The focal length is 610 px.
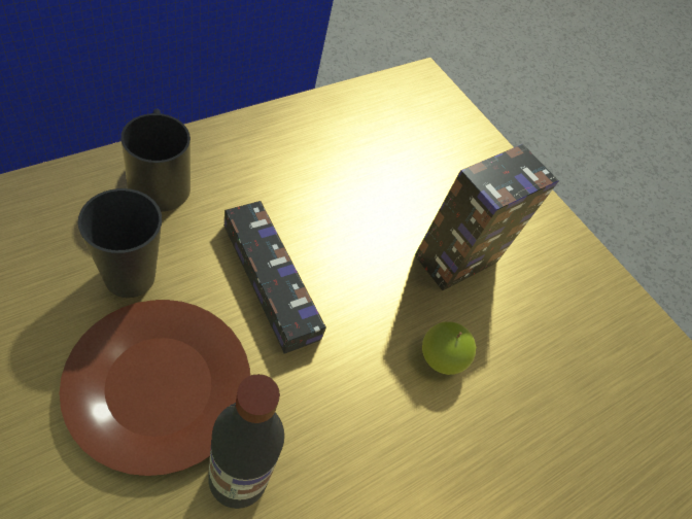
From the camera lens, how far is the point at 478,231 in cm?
68.6

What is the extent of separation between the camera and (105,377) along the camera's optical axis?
62.9 centimetres

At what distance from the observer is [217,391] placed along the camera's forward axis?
64.4 cm

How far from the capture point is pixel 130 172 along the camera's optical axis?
71.7 centimetres

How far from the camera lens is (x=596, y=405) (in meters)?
0.74

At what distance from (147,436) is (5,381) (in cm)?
16.0

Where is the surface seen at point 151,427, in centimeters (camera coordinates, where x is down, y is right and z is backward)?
(17.3, -19.9, -61.2)

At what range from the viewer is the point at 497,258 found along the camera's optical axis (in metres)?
0.82

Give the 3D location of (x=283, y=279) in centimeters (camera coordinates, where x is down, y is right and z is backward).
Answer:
(2.3, -7.3, -70.7)

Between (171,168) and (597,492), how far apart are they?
23.86 inches

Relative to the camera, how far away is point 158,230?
61.6 cm

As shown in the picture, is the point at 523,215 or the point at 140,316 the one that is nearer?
the point at 140,316

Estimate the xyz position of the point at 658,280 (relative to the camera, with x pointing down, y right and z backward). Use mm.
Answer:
(59, 867, -1730)

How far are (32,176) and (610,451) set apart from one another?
0.78 metres

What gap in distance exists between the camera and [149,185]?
2.366 ft

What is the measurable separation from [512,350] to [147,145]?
52.8 centimetres

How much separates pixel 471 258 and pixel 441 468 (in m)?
0.25

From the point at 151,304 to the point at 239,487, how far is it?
0.25 meters

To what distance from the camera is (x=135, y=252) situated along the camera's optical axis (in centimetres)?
60.2
